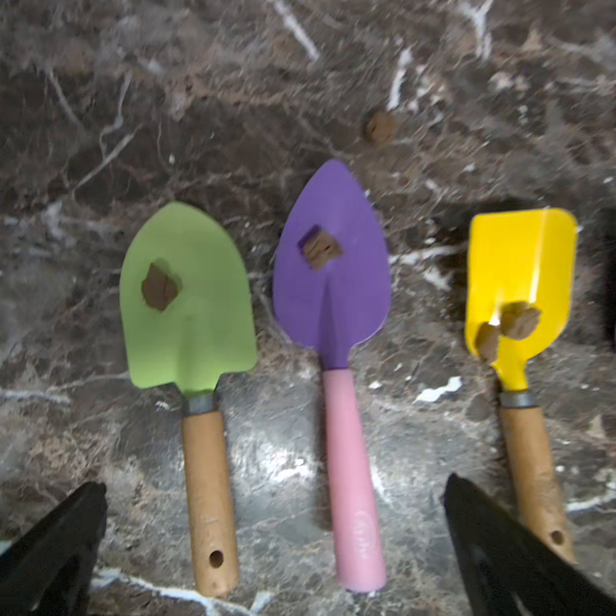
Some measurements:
Does moving the green hand trowel @ (188, 328) a short way to the left in the image take it farther from the wooden handle @ (531, 456)?
(a) no (b) yes

(b) yes

An arm moving in from the image's left side grabs the first object it reaches horizontally. Which is it, the green hand trowel @ (188, 328) or the wooden handle @ (531, 456)?
(a) the green hand trowel (b) the wooden handle

(a) the green hand trowel

